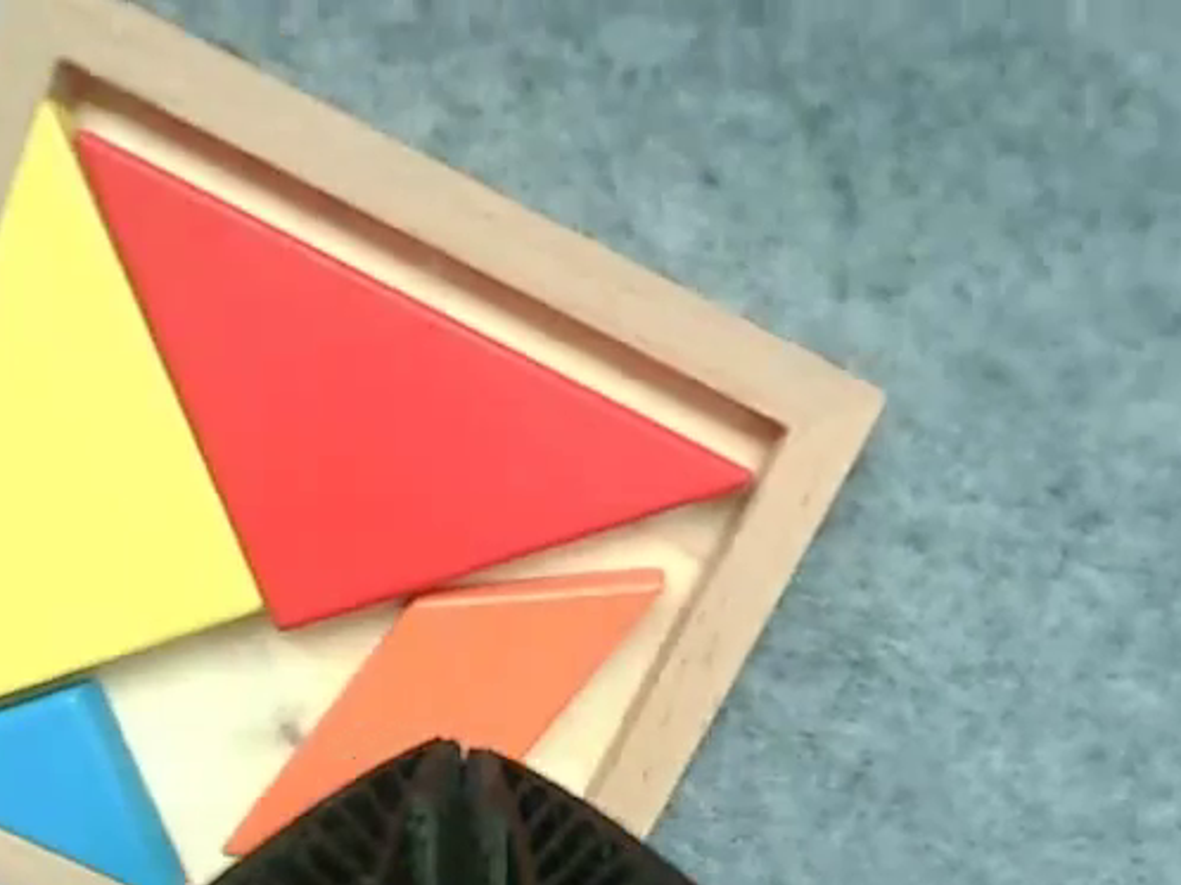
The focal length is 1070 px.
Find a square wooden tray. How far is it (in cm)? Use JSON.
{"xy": [828, 463], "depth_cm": 13.9}
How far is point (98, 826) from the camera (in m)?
0.15
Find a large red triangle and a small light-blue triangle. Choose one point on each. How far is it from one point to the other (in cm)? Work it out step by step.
Large red triangle: pixel (366, 428), depth: about 13.8 cm
Small light-blue triangle: pixel (46, 769), depth: about 15.1 cm
Difference across the image: about 6.6 cm
Depth difference = 15.1 - 13.8 = 1.3 cm
Distance = sqrt(difference across the image^2 + depth difference^2) = sqrt(6.6^2 + 1.3^2) = 6.7 cm
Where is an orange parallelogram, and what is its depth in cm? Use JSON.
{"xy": [461, 679], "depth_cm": 14.6}
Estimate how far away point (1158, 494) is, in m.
0.15
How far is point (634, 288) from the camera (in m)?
0.14
